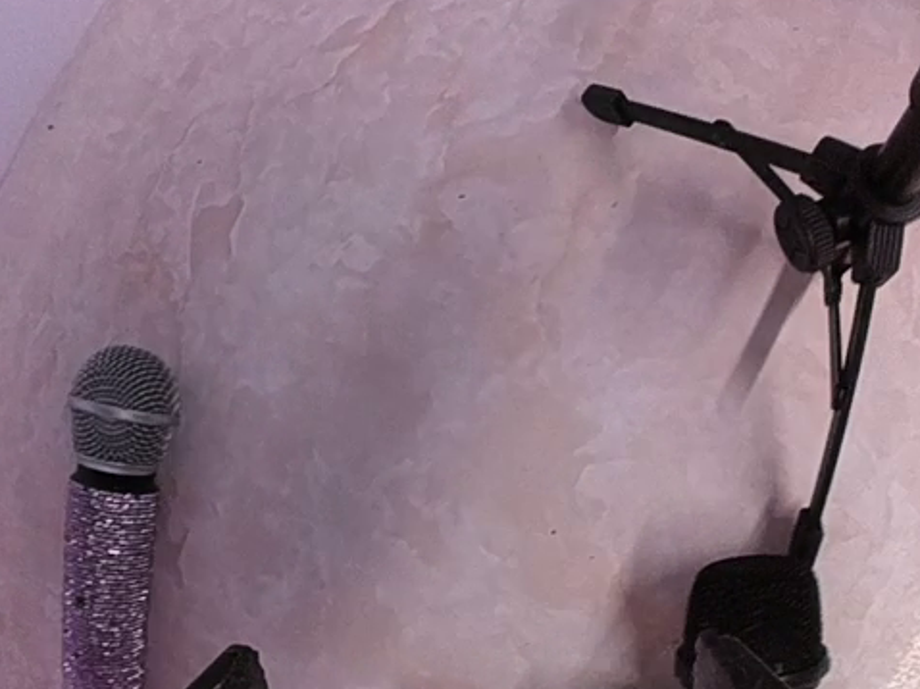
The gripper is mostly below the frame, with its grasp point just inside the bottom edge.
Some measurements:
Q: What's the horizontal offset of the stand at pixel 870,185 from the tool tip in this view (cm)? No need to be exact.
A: right: 10 centimetres
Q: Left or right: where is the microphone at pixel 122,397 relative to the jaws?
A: left
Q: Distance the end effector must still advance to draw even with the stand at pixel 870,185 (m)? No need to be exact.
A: 0.09 metres
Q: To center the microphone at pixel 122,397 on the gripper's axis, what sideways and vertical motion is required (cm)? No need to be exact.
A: left: 14 centimetres / down: 4 centimetres
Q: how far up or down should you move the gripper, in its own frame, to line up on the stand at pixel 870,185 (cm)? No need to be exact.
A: up: 6 centimetres
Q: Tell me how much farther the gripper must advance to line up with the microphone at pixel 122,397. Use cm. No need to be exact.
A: 14 centimetres
